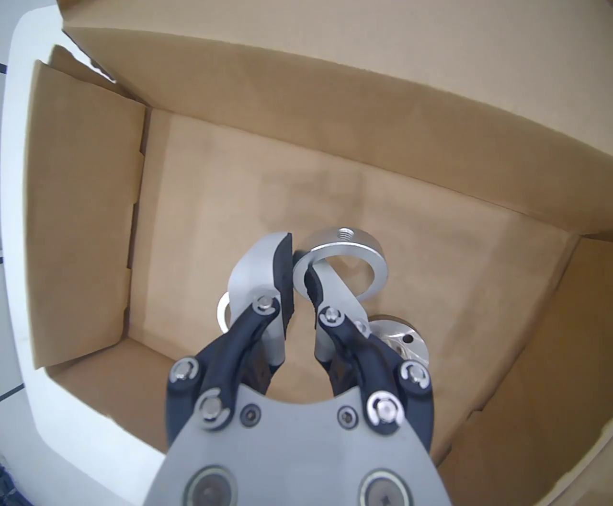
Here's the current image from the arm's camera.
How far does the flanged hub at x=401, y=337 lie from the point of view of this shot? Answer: 14.8 cm
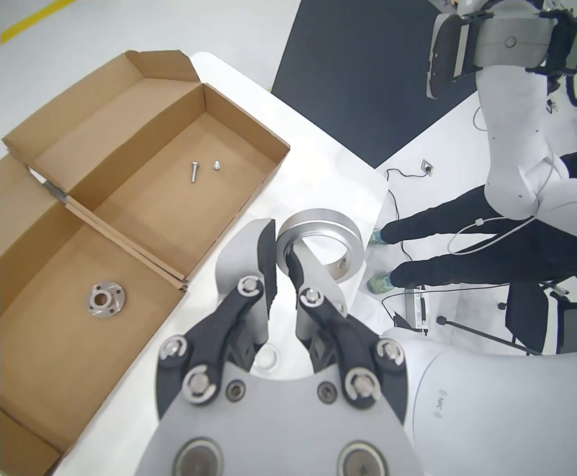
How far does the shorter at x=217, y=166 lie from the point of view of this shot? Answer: 43.1 cm
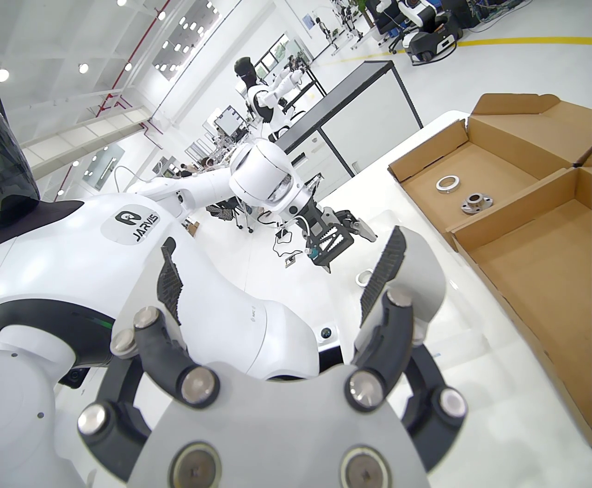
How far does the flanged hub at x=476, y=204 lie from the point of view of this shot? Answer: 43.0 cm
